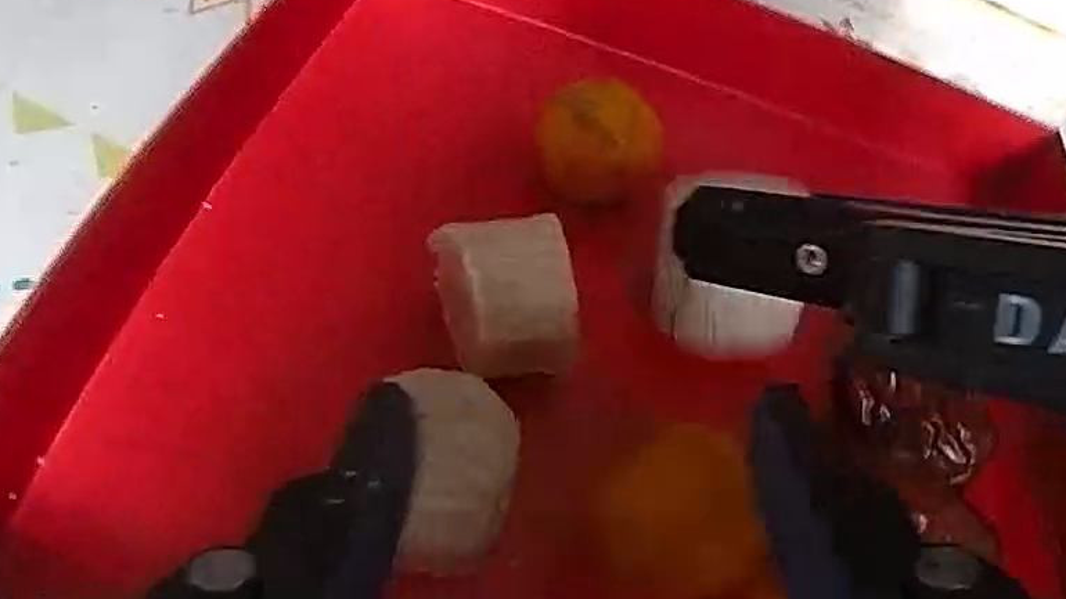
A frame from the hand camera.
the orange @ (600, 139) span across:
0.031 m
